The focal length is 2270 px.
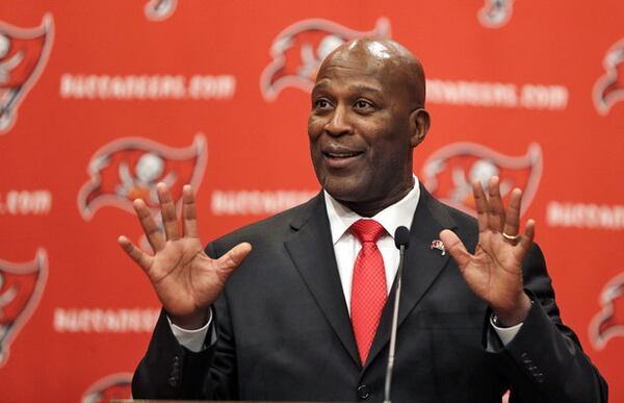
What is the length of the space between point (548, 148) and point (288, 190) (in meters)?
0.93

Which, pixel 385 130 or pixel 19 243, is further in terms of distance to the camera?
pixel 19 243

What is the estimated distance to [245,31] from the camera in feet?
26.3

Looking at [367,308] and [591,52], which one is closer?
[367,308]

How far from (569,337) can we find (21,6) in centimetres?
311

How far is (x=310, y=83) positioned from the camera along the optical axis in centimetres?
800

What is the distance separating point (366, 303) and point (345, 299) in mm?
72

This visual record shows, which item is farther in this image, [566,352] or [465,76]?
[465,76]

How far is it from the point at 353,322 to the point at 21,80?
2.67 metres

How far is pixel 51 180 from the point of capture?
7949 millimetres

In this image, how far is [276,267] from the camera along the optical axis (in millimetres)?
5887

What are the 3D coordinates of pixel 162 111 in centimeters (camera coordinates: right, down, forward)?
(-53, -32, 800)

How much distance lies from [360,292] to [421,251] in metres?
0.25

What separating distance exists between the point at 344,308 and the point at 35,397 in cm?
258

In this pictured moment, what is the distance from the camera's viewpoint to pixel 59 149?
7.96 meters

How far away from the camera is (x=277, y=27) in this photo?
8008 mm

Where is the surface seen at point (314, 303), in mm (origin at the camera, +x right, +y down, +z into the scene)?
(7, 256, 5687)

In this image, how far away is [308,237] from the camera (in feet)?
19.5

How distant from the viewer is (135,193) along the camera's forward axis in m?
7.93

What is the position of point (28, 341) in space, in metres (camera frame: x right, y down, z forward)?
(-0.99, 0.49, 7.91)

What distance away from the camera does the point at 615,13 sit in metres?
8.06
